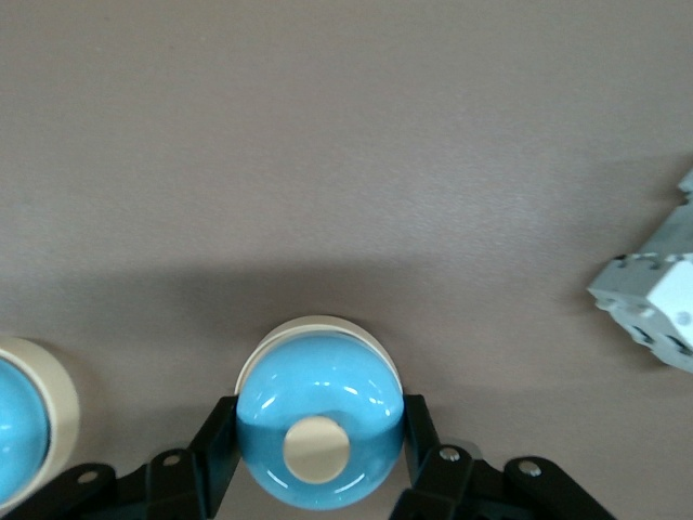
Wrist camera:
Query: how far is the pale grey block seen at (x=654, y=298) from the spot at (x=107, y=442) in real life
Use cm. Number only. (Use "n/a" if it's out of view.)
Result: 20.1
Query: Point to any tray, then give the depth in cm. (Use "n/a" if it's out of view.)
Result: n/a
